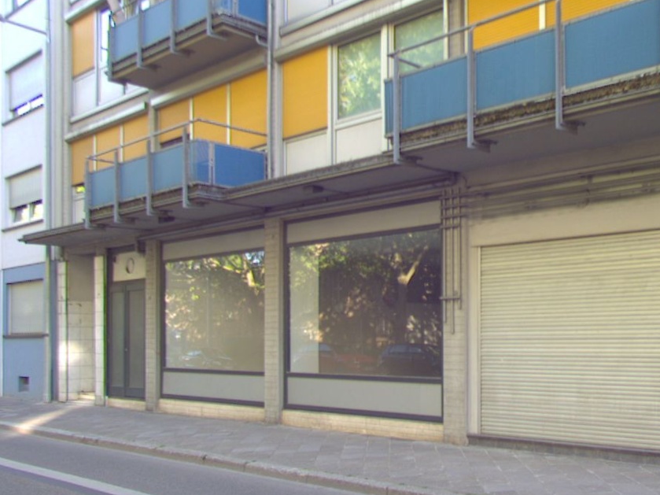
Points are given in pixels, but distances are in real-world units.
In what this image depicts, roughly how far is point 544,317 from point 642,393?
5.04ft

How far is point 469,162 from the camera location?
9813 millimetres

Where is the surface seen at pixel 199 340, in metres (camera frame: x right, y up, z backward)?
(-2.68, -1.91, -16.82)

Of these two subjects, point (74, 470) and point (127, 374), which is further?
point (127, 374)

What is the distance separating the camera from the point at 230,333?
1735 cm

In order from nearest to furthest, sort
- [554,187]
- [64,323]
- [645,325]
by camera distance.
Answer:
[645,325]
[554,187]
[64,323]

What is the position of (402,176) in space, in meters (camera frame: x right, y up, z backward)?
(1.00, 0.93, -10.73)

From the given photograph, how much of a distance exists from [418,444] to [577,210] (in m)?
3.79

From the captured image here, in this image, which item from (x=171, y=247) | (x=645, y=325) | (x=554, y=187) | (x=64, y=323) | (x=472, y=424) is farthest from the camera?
(x=64, y=323)

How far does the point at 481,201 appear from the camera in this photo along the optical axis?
10.1 metres

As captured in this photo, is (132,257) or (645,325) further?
(132,257)

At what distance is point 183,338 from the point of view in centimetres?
1659

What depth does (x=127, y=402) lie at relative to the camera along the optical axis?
55.6ft

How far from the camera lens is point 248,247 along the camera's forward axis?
46.6ft

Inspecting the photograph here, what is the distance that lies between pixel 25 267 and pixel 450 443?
14.5 m

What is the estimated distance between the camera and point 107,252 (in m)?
18.1

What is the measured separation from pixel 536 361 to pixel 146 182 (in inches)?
293

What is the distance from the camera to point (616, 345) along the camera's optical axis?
8665 mm

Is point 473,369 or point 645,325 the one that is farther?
point 473,369

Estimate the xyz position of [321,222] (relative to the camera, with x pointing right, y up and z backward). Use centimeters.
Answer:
(-10, 38, -1278)

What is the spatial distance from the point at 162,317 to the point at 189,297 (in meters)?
0.80

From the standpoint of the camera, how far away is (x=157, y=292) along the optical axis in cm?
1634

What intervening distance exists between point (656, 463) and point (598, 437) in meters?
0.79
